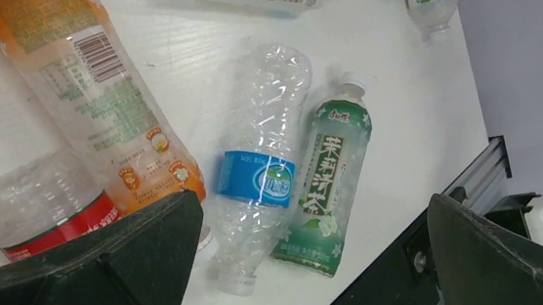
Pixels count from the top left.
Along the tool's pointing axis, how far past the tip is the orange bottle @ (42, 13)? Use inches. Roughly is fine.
About 5 in
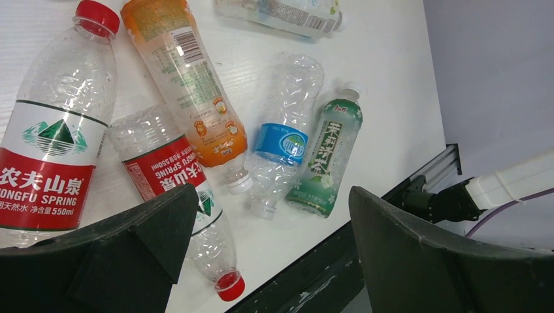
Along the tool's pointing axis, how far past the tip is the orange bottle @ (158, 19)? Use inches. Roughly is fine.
About 7 in
